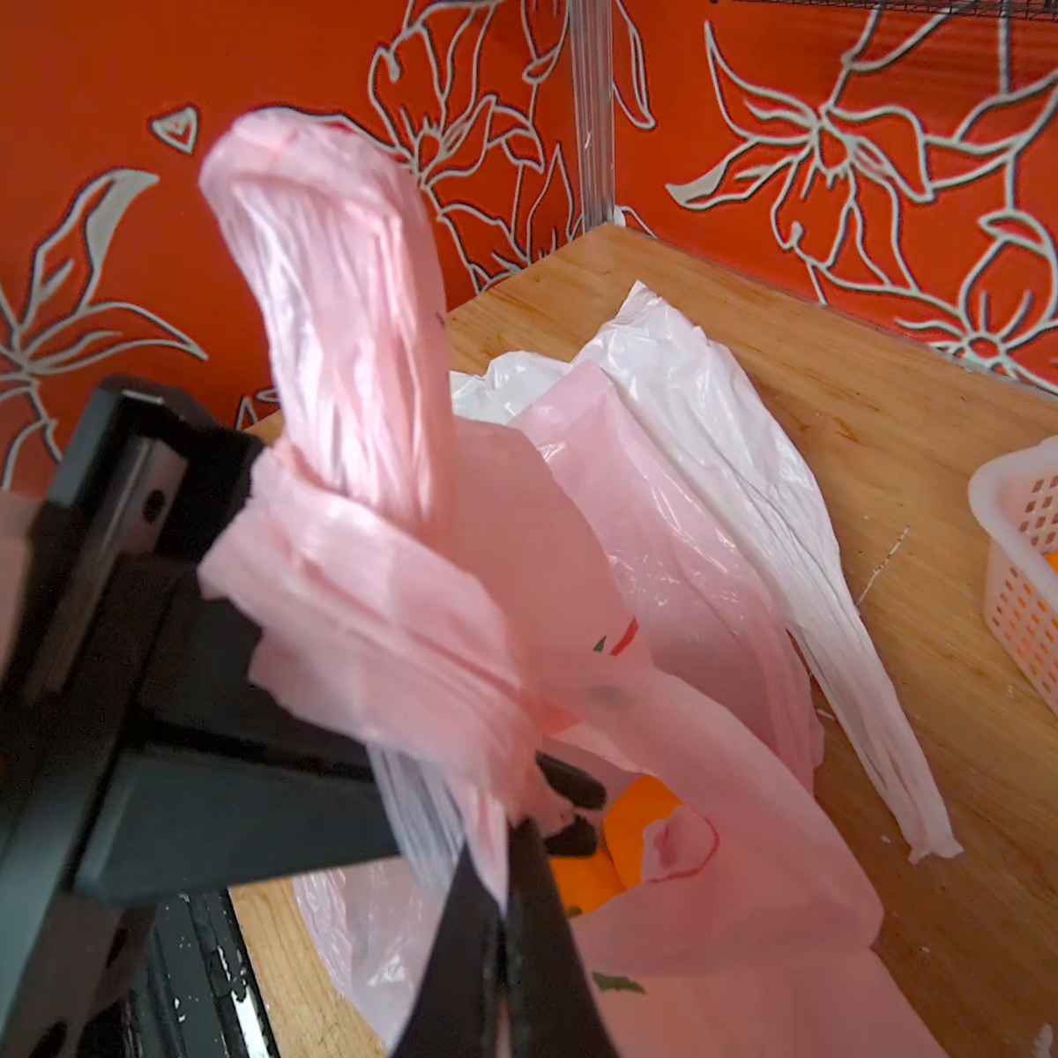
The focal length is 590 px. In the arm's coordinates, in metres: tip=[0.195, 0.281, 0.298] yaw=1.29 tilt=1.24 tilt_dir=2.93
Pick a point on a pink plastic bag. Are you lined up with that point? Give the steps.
Pink plastic bag: at (425, 501)
Going straight down, the gripper lands at: (508, 854)
Gap right in the image ≈ -0.006 m
Gap up in the image ≈ 0.034 m
Image right, in the arm's axes = (cos(yaw), sin(yaw)) = (cos(1.29), sin(1.29)) = (0.277, 0.961)
Image up, in the arm's axes = (-sin(yaw), cos(yaw)) = (-0.961, 0.277)
Move = gap right * image right + gap up * image up = -0.006 * (0.277, 0.961) + 0.034 * (-0.961, 0.277) = (-0.034, 0.004) m
Target = tip + move = (0.195, 0.281) + (-0.034, 0.004) = (0.161, 0.285) m
Length of the move = sqrt((-0.034)^2 + 0.004^2) = 0.034 m
Lined up (within 0.02 m)? 0.034 >= 0.02, so no
